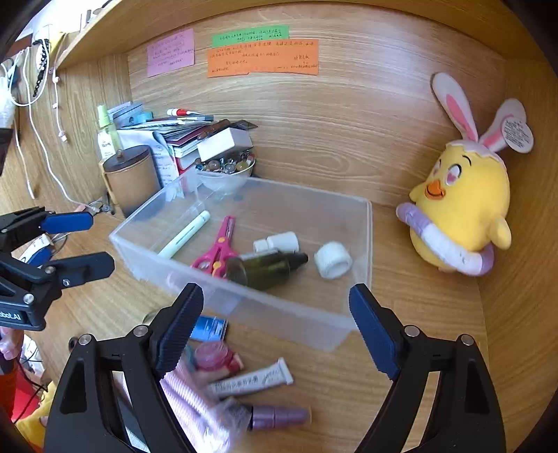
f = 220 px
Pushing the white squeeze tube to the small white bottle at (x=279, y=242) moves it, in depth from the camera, farther
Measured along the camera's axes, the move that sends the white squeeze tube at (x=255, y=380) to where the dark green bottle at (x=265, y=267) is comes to 7 mm right, 89 mm up and 66 mm forward.
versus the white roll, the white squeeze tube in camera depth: closer
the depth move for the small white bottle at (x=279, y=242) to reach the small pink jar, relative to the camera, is closer
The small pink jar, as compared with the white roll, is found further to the left in the image.
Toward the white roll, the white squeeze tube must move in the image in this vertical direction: up.
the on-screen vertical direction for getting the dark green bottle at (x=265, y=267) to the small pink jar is down
